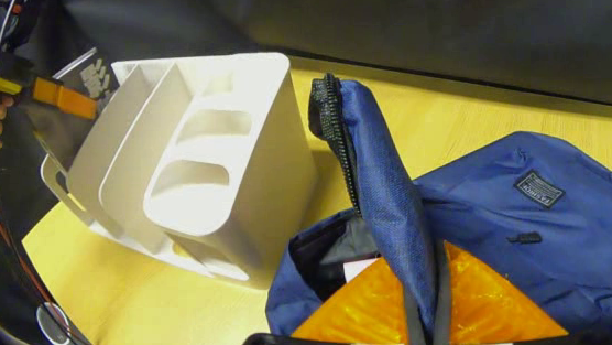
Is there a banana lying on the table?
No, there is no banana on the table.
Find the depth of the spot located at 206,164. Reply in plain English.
319 mm from the camera.
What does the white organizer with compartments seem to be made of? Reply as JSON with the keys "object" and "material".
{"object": "white organizer", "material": "plastic"}
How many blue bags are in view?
One blue bag
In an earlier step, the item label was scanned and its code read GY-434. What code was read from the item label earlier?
The code read from the item label was GY-434.
